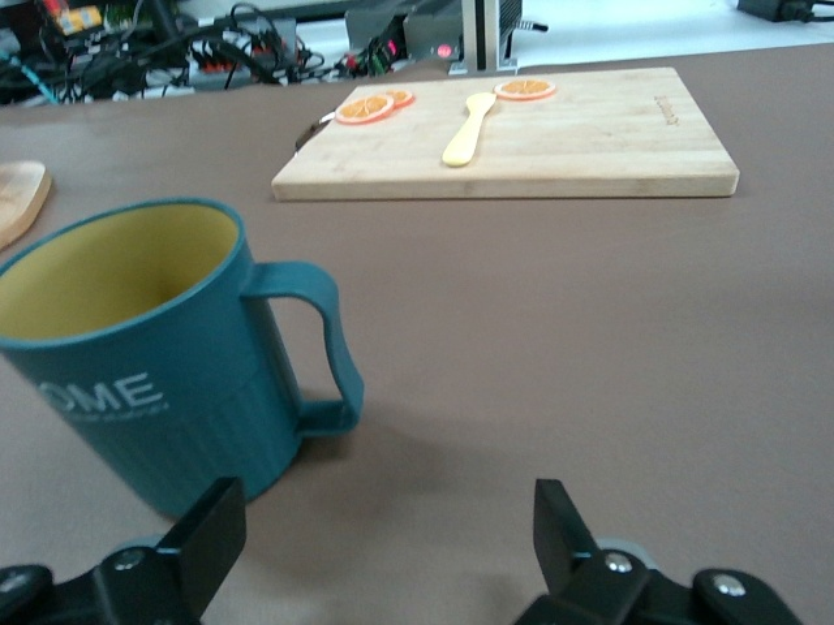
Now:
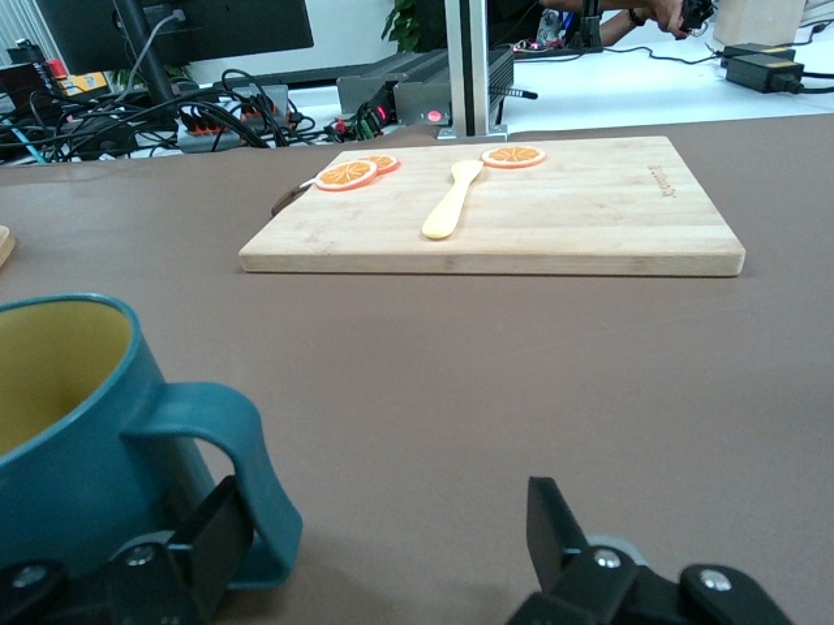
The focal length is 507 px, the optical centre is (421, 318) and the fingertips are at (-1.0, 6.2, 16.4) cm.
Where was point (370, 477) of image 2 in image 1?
[409, 360]
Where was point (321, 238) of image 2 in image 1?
[347, 168]
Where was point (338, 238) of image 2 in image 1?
[363, 167]
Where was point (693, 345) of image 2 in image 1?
[689, 254]
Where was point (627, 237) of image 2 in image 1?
[632, 162]
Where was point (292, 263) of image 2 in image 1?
[321, 191]
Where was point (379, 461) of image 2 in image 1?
[415, 348]
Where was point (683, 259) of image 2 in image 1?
[683, 181]
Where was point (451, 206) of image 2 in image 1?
[468, 136]
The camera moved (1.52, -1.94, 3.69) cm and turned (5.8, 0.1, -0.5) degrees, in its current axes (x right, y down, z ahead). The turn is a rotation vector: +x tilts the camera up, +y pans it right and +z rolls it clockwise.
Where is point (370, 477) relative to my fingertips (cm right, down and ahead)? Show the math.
Match in image 1: (409, 360)
Lens distortion: small
Without the rotation = (409, 360) rotated by (-5.8, -0.1, 0.5) degrees = (407, 412)
Shift in y = 412 - 477 = -65 px
Pixels from centre = 412 - 318 = 94 px
Depth = (focal length * move down - pixels from centre * move ahead) / shift = (507 * (-1.94) - 94 * 3.69) / (-65) = (-983.58 - 346.86) / (-65) = -1330.44 / (-65) = 20.5 cm
Right of the camera = (x - centre x) * depth / focal length = (370 - 421) * 20.5 / 507 = -2.1 cm
Down from the camera = (y - centre y) * depth / focal length = (477 - 318) * 20.5 / 507 = 6.4 cm
Offset = (right, down, depth) - fingertips = (-2.1, 6.4, 20.5) - (-1.0, 6.2, 16.4) = (-1.1, 0.2, 4.1) cm
Is that point where the fingertips would close? no
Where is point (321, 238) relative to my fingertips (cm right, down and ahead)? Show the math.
Match in image 1: (347, 168)
Lens distortion: small
Without the rotation = (347, 168) rotated by (-5.8, -0.1, 0.5) degrees = (349, 222)
Shift in x = 349 - 321 = 28 px
Pixels from centre = 349 - 421 = -72 px
Depth = (focal length * move right - pixels from centre * move ahead) / shift = (507 * 1.52 - (-72) * 3.69) / 28 = (770.64 - (-265.68)) / 28 = 1036.32 / 28 = 37.0 cm
Right of the camera = (x - centre x) * depth / focal length = (321 - 421) * 37.0 / 507 = -7.3 cm
Down from the camera = (y - centre y) * depth / focal length = (238 - 318) * 37.0 / 507 = -5.8 cm
Offset = (right, down, depth) - fingertips = (-7.3, -5.8, 37.0) - (-1.0, 6.2, 16.4) = (-6.3, -12.0, 20.6) cm
Is that point where the fingertips would close? no
